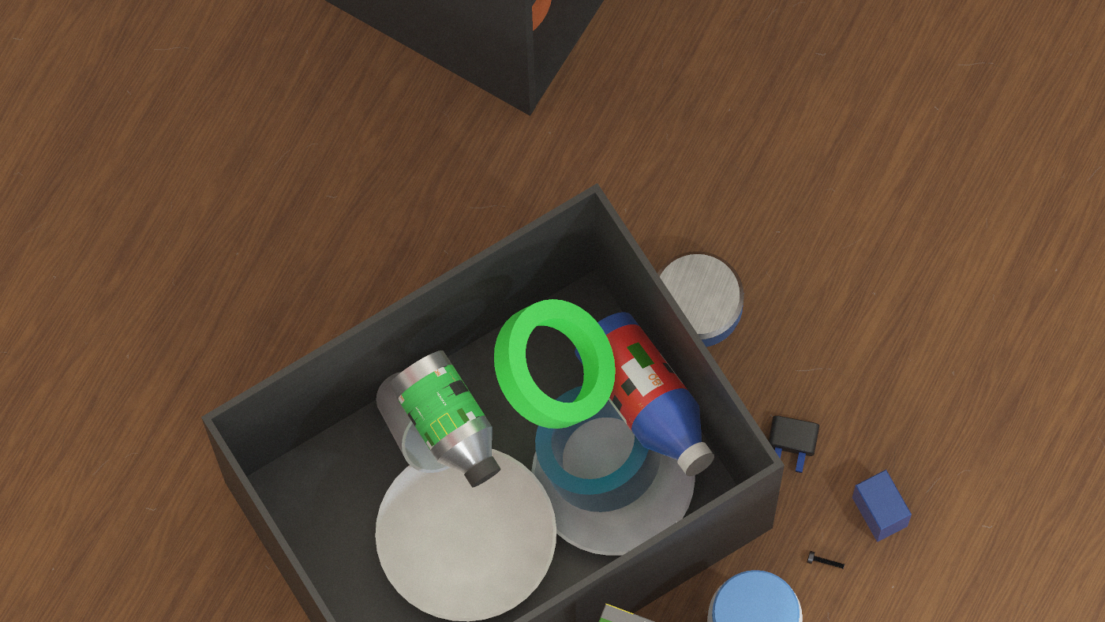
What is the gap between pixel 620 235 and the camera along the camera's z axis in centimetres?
326.1

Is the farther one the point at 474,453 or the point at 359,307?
the point at 359,307

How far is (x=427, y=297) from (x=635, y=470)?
247mm

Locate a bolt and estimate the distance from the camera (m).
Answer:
(823,560), 3.376 m

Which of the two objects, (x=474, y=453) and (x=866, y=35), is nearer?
(x=474, y=453)

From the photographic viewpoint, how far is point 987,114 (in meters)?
3.512

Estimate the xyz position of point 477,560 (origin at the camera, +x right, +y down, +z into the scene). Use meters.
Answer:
(-0.067, 0.226, 3.381)

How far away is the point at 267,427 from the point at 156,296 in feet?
0.731

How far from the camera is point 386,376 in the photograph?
338.5cm

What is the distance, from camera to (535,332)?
344.9cm

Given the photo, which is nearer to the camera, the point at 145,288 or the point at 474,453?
the point at 474,453

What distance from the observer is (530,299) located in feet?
11.265

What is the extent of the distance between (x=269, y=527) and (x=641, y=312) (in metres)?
0.418

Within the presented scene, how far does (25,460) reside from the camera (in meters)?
3.421

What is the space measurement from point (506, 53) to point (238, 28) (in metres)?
0.299

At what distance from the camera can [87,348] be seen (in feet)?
11.326

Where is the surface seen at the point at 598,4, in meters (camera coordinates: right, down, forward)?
(0.044, -0.290, 3.538)

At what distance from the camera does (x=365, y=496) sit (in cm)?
340.4

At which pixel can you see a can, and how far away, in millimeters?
[706,293], 3425 millimeters
